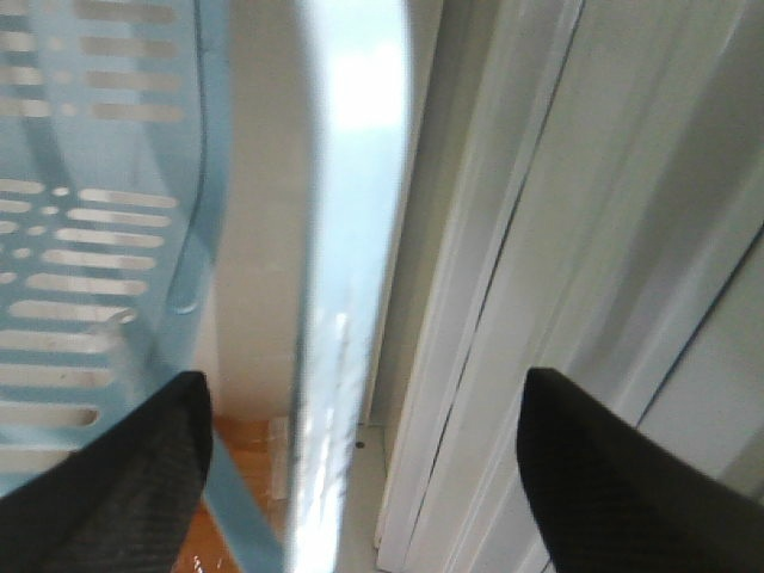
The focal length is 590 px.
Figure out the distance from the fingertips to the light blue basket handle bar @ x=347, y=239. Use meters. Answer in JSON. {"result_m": 0.050}
